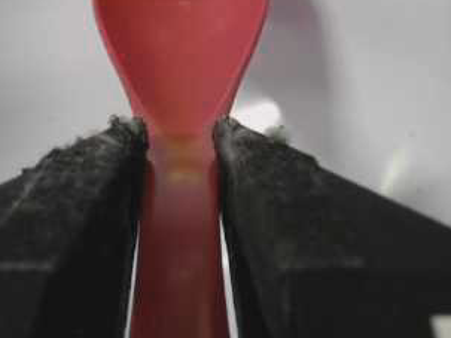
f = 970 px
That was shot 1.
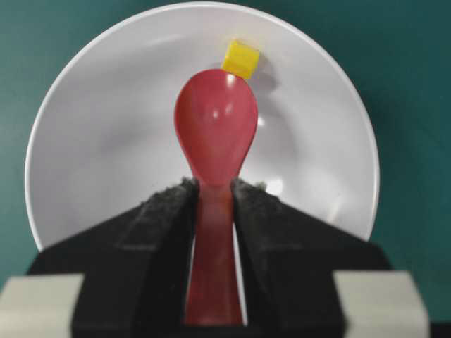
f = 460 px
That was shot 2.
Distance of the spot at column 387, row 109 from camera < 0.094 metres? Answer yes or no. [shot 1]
No

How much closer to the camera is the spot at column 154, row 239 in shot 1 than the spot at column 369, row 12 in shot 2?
0.117 metres

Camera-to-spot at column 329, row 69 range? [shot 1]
0.237 metres

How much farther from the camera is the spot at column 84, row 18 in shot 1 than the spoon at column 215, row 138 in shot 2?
0.070 metres

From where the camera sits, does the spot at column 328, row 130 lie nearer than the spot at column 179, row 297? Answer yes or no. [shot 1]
No

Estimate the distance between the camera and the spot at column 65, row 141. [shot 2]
0.224 metres

